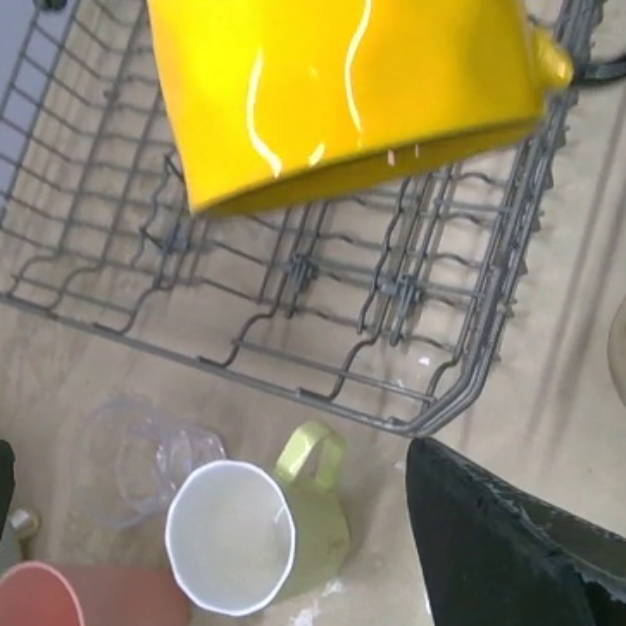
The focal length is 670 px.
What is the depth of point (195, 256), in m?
0.557
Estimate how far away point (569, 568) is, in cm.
7.8
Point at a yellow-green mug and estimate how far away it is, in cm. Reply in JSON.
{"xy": [257, 537], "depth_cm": 46.0}
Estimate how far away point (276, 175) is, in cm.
13.9
